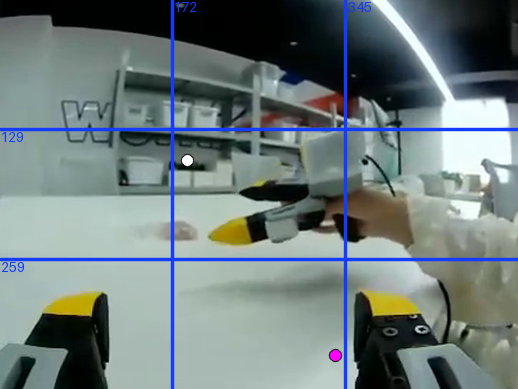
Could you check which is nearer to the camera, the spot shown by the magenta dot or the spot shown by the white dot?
The spot shown by the magenta dot
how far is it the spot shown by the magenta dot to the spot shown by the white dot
3.02 metres
